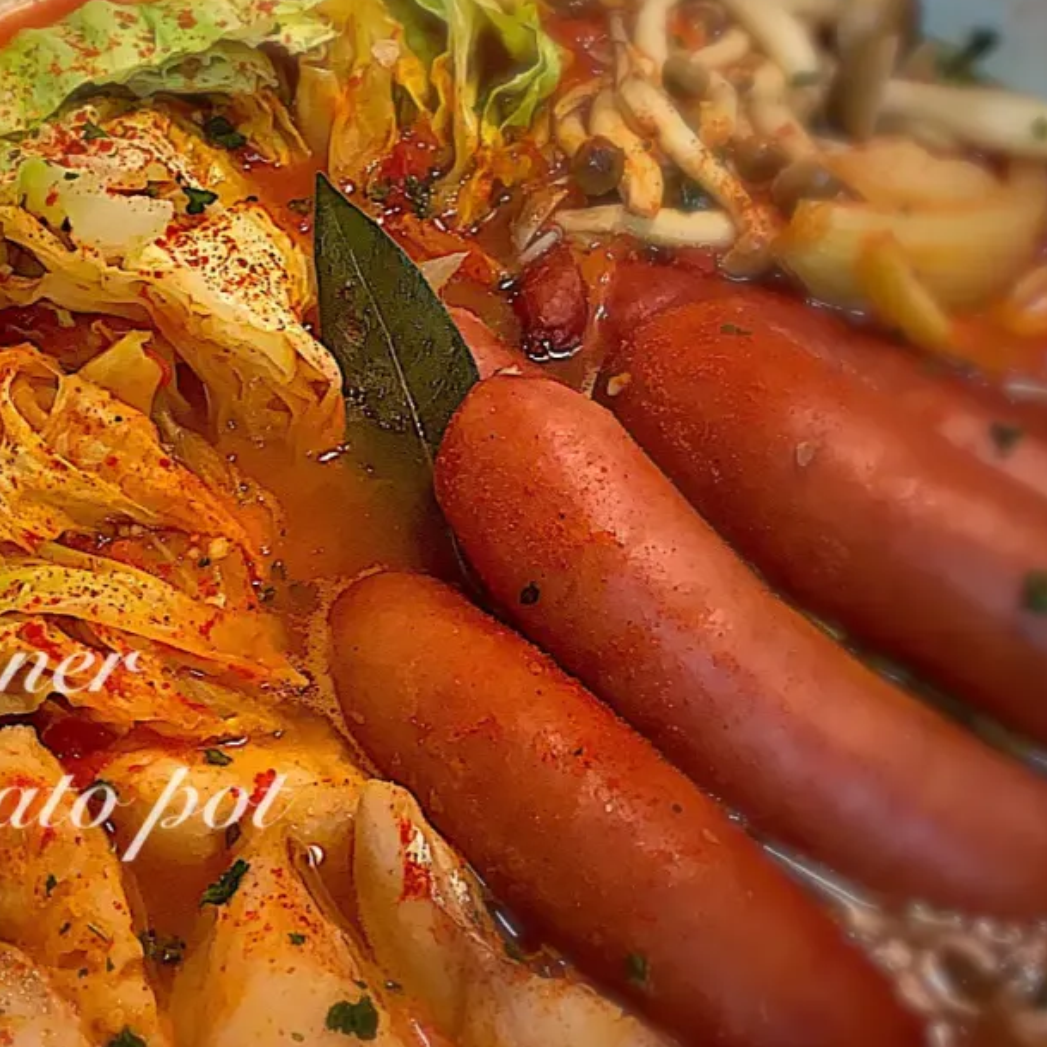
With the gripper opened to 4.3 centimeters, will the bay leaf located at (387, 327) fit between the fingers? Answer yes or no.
Yes.
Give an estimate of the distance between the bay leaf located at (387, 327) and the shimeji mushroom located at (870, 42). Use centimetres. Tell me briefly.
Close to 8.2 centimeters.
